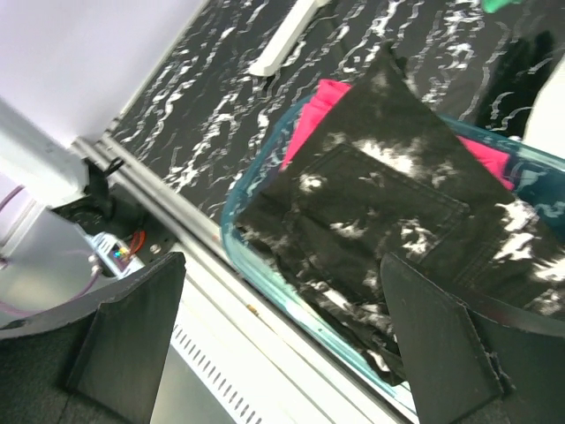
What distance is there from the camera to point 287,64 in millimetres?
570

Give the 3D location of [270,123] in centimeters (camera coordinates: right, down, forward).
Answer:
(-2.4, -14.6, 54.4)

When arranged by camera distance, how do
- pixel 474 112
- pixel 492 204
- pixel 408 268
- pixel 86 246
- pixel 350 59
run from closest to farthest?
pixel 408 268 → pixel 492 204 → pixel 474 112 → pixel 350 59 → pixel 86 246

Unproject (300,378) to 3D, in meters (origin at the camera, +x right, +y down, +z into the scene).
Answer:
(0.017, 0.191, 0.404)

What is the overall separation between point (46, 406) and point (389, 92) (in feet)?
1.046

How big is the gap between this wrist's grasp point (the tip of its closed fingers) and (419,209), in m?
0.208

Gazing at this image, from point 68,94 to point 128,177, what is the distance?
0.237 meters

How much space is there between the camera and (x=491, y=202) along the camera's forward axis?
11.42 inches

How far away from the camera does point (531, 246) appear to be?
0.272 m

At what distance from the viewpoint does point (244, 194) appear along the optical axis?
41.7 cm

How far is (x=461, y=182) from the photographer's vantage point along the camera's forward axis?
29.7 centimetres

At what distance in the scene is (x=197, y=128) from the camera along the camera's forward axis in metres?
0.608

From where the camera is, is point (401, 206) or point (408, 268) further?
point (401, 206)

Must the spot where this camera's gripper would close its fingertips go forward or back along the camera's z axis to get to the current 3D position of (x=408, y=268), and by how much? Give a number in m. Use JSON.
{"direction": "back", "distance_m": 0.031}

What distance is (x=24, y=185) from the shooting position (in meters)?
0.421

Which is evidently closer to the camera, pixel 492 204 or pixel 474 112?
pixel 492 204

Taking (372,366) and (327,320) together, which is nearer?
(372,366)

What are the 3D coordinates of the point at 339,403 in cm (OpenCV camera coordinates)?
(5.9, 20.7, 37.9)

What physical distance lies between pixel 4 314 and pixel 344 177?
70.0 cm

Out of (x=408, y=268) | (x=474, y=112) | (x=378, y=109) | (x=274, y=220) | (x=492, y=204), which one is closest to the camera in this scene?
(x=408, y=268)

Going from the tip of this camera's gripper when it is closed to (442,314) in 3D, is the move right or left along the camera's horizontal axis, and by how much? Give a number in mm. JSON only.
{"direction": "right", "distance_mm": 44}

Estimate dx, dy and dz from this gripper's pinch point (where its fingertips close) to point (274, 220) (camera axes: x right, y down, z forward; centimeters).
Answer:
(-1.0, -1.4, 23.0)

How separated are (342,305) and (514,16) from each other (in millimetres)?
432

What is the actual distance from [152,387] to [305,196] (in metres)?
0.280

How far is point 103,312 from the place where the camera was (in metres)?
0.084

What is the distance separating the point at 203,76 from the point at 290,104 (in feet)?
0.698

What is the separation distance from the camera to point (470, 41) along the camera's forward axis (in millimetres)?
454
